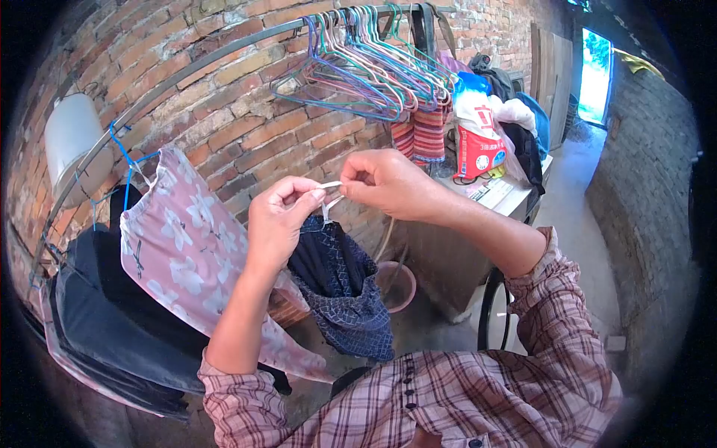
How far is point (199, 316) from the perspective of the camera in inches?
13.85

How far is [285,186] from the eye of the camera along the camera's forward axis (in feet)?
0.817

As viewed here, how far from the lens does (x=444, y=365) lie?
0.254m

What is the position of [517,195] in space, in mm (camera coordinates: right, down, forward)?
(606, -58, 714)

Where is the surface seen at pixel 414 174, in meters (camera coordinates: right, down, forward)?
(0.058, -0.036, 0.224)

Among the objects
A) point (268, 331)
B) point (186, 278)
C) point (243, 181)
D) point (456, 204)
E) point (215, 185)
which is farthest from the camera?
point (243, 181)

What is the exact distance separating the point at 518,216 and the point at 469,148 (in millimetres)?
319

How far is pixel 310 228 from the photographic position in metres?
0.280

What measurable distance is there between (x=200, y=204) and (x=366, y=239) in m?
0.992

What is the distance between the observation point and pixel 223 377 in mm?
212

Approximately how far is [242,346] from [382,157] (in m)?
0.296

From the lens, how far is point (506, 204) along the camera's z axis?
0.700 meters

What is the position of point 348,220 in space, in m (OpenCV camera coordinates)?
(-0.042, 0.049, 1.180)

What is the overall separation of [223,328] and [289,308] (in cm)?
116.7

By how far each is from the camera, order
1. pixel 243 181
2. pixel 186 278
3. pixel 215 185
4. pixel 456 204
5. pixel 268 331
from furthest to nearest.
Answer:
pixel 243 181, pixel 215 185, pixel 268 331, pixel 186 278, pixel 456 204

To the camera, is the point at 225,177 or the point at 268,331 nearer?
the point at 268,331

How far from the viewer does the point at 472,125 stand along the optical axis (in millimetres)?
713

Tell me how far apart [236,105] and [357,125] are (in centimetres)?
49.4

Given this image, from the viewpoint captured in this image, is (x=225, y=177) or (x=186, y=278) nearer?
(x=186, y=278)

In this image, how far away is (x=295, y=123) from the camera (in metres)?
0.759

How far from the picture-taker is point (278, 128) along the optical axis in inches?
29.00

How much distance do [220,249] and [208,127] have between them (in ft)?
1.273
